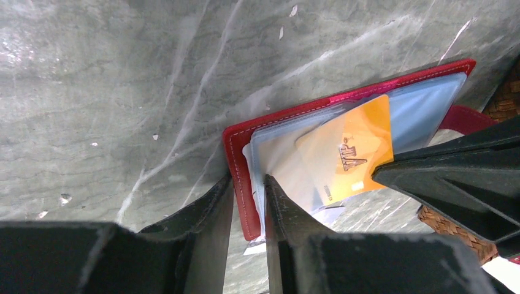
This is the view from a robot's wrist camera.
<question>For the dark red card holder seen at (465, 120), the stationary target, which direction must the tan-orange credit card be moved horizontally in the image?
A. left B. right</question>
<answer>B</answer>
<question>In the direction the gripper is pointing, would moving 4 centimetres leave the fingertips short of the tan-orange credit card?
A. No B. Yes</question>
<answer>A</answer>
